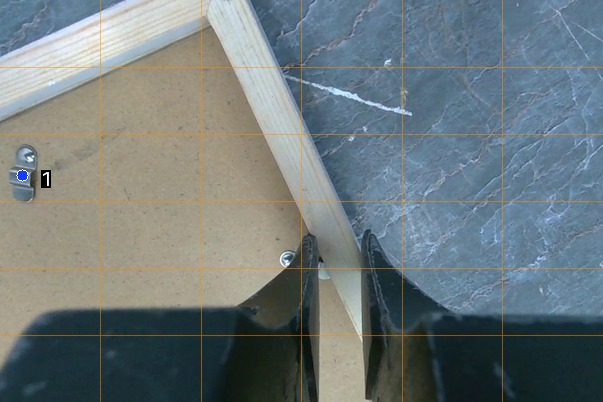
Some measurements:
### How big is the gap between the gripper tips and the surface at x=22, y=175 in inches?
Approximately 5.3 in

